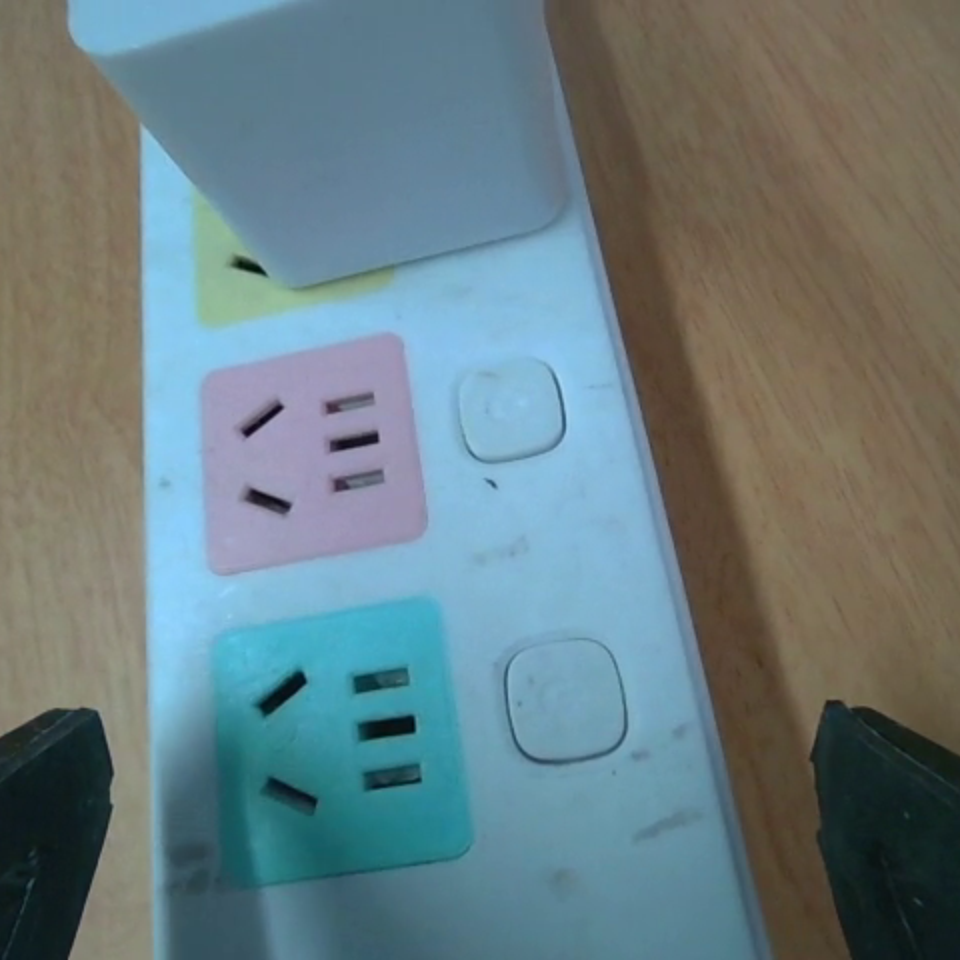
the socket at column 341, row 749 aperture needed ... 34 mm
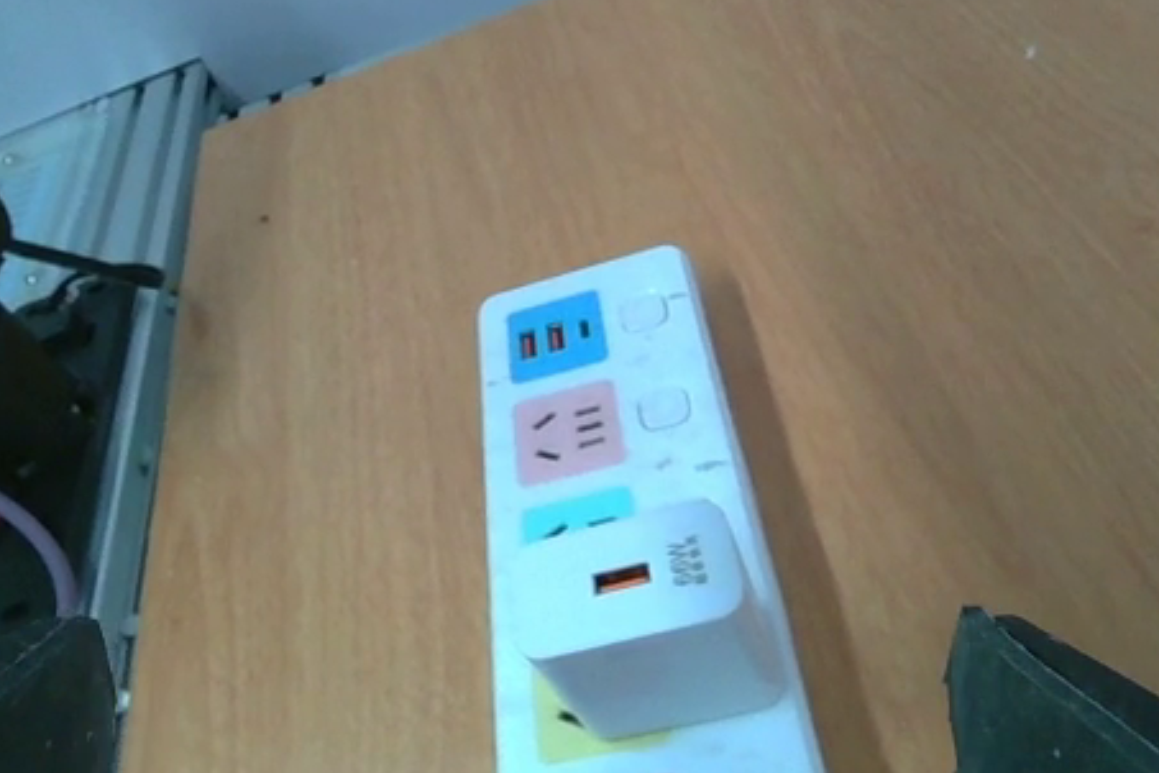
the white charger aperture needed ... 49 mm
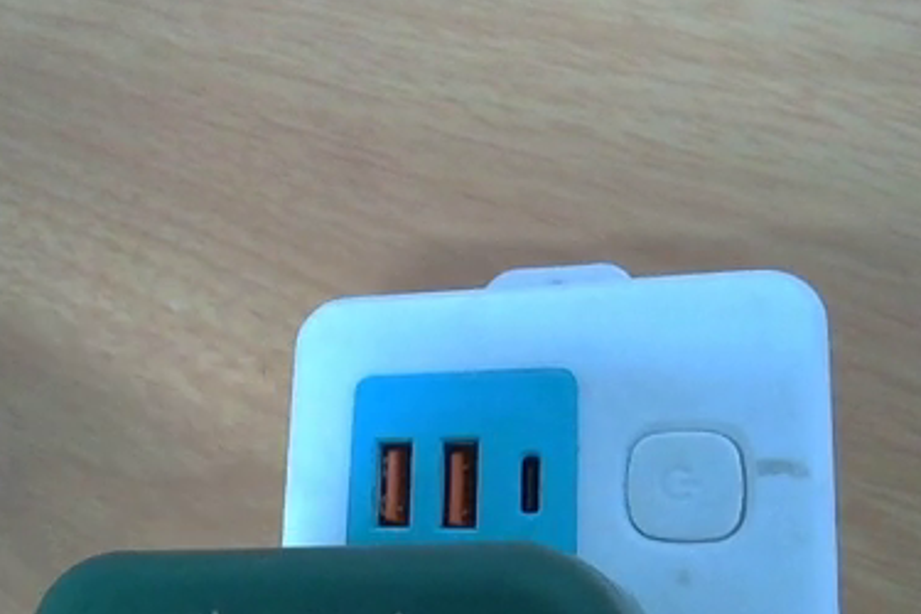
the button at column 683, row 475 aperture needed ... 15 mm
